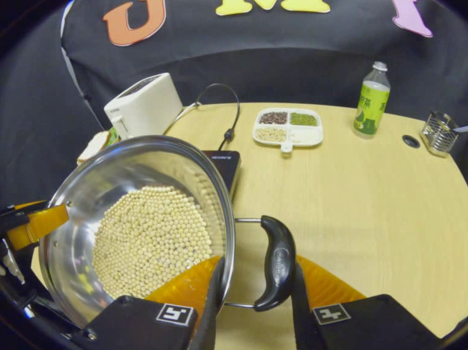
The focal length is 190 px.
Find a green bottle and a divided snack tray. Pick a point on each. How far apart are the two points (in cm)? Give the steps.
Green bottle: at (375, 88), depth ≈ 29.2 cm
Divided snack tray: at (302, 134), depth ≈ 41.2 cm
Difference in the image plane ≈ 17.0 cm
Depth difference = 41.2 − 29.2 = 12.0 cm
Straight-line distance = √(difference in the image plane² + depth difference²) = √(17.0² + 12.0²) = 20.8 cm
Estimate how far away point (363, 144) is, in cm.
39.3
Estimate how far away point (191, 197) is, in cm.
21.7
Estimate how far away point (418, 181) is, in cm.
30.1
